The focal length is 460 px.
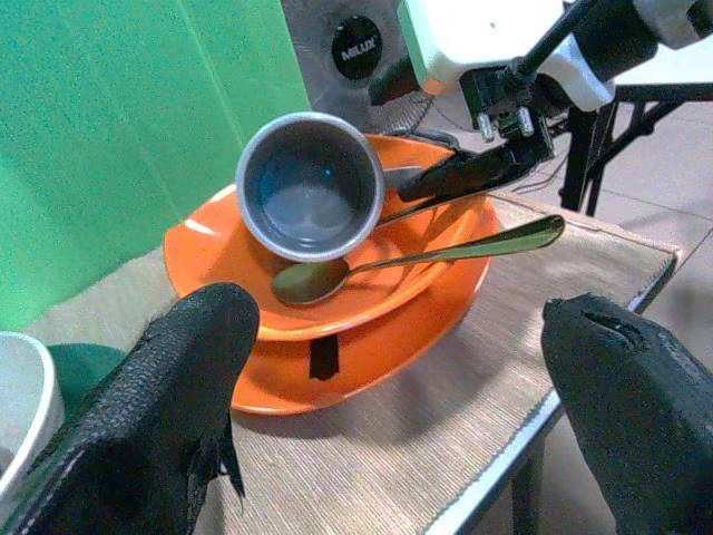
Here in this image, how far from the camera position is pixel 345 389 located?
231mm

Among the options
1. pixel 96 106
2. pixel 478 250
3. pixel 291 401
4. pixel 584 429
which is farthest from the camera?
pixel 96 106

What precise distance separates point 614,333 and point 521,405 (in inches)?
6.19

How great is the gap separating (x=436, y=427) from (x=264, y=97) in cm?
32.5

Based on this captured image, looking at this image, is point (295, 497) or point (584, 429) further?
point (295, 497)

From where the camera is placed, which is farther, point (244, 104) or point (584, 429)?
point (244, 104)

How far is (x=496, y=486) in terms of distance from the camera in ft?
0.65

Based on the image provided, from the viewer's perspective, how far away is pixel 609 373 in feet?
0.25

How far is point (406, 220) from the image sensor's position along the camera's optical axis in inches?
11.37

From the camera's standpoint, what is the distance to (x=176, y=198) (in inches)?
15.33

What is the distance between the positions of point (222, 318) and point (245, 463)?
169mm

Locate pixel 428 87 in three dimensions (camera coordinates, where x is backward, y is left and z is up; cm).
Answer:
(-17.2, -2.5, 7.0)

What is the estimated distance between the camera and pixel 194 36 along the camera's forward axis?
13.82 inches

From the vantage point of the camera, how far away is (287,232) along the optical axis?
0.28 m

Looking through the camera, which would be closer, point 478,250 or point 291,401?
point 478,250

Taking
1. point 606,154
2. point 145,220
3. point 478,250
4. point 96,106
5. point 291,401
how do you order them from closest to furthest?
point 478,250 < point 291,401 < point 96,106 < point 145,220 < point 606,154

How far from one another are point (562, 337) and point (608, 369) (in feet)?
0.05

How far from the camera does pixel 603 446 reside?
7.7 cm

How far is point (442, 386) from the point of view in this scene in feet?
0.77

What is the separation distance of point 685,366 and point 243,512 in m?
0.20

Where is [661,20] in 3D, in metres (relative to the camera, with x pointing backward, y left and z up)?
(-0.152, -0.101, 0.085)

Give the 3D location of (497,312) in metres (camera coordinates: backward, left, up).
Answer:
(-0.261, -0.078, -0.024)

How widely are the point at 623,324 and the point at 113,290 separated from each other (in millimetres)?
371
